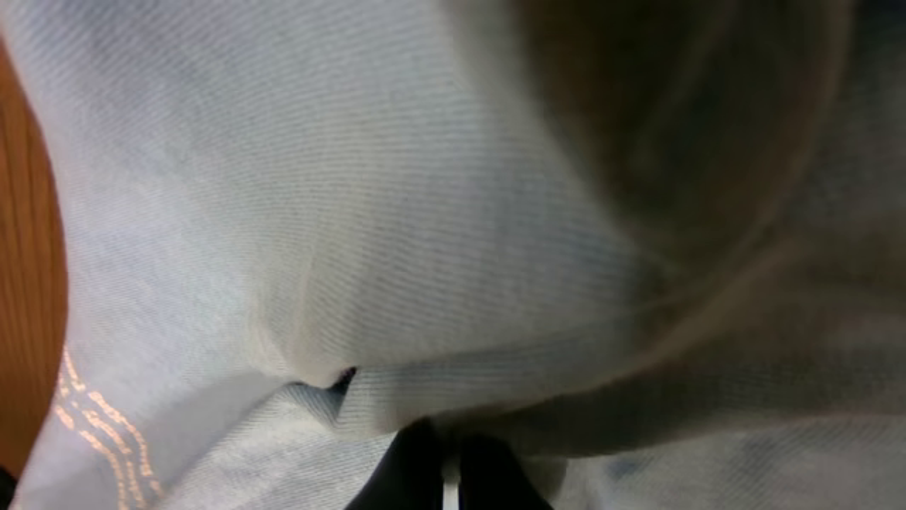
Operator: How much does the wrist need to advance for the fingertips to be even with the fabric at [334, 218]?
Robot: approximately 0.011 m
Operator: sideways + vertical offset from gripper axis to the fabric at [334, 218]
Robot: 0.022 m left, 0.040 m up
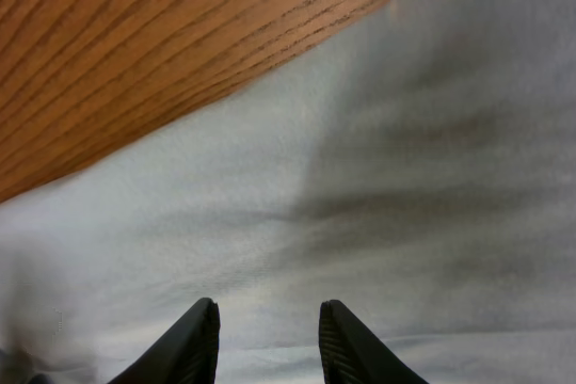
Operator: How much does the wrist need to advance for the fingertips to be even with the grey garment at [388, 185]?
Robot: approximately 0.064 m
Operator: sideways + vertical offset from gripper axis to the grey garment
Robot: 0.051 m right, 0.012 m up
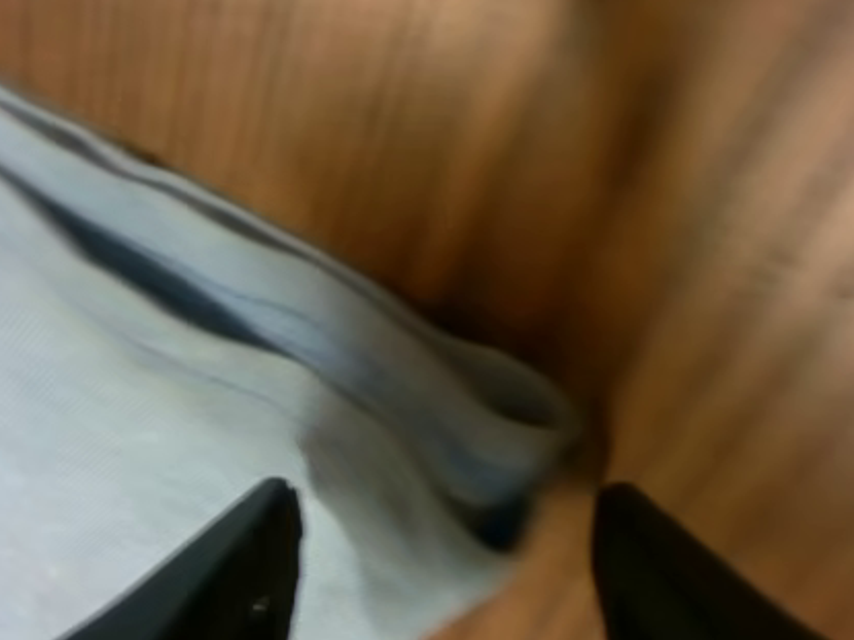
Operator: How much does the wrist need to advance for the fingertips to be even with the fabric at [87, 354]?
Robot: approximately 0.019 m
Operator: sideways + vertical offset from gripper axis to the fabric at [87, 354]
Robot: 0.057 m left, 0.015 m up
